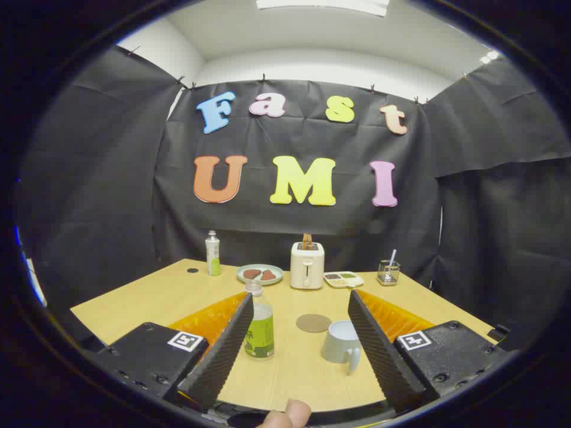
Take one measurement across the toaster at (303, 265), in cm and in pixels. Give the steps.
True size ~ 11.6 cm
Opposite edges: (291, 265), (323, 266)
Size in pixels = sqrt((323 - 291)**2 + (266 - 265)**2) = 32 px
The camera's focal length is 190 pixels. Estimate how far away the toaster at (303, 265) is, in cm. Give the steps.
Depth = focal length * true size / size in pixels = 190 * 11.6 / 32 = 68.9 cm
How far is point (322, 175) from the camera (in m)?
1.004
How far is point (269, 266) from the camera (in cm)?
86.3
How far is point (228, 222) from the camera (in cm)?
92.8
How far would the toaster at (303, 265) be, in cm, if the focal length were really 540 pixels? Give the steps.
Depth = focal length * true size / size in pixels = 540 * 11.6 / 32 = 195.8 cm
